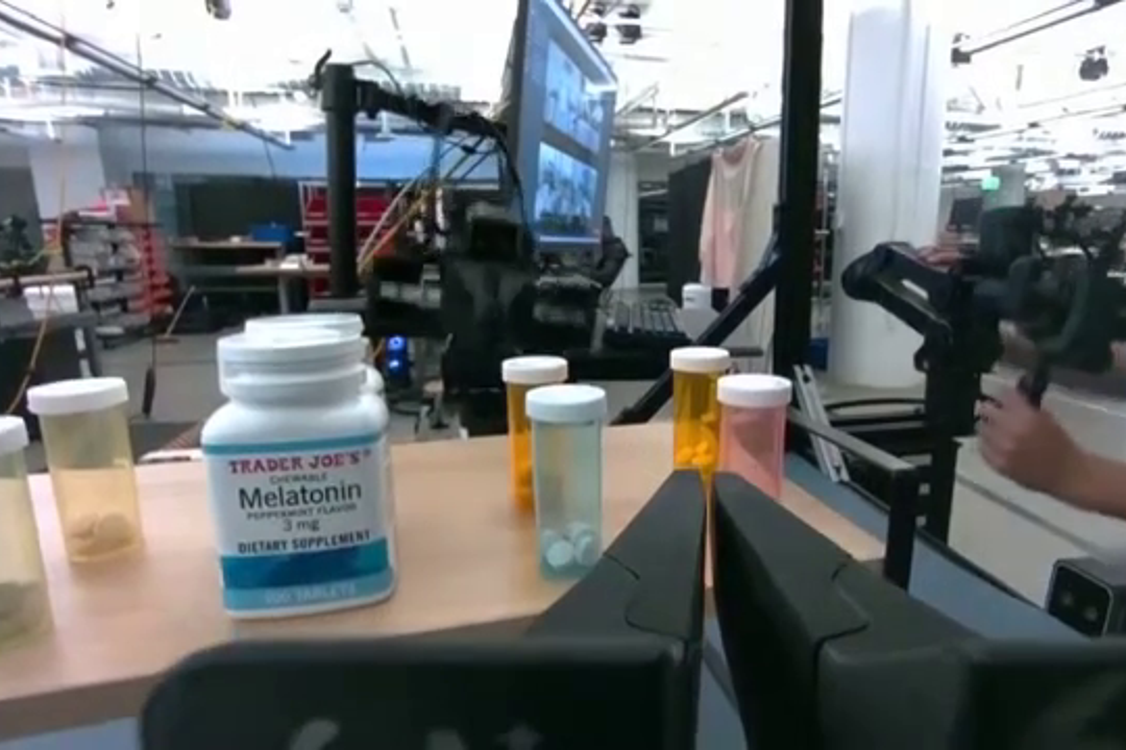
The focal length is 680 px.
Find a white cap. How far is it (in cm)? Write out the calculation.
Location: (564, 405)
Edge pixels: (526, 404), (605, 404)
Apparent size = 605 - 526 = 79 px
True size ≈ 3.1 cm
Depth = focal length × true size / apparent size = 680 × 3.1 / 79 = 26.7 cm
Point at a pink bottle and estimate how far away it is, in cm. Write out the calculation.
Location: (753, 394)
Edge pixels: (720, 437), (782, 437)
Apparent size = 782 - 720 = 62 px
True size ≈ 2.7 cm
Depth = focal length × true size / apparent size = 680 × 2.7 / 62 = 29.6 cm
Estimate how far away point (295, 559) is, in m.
0.226
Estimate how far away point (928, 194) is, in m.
4.156
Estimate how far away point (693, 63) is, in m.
4.247
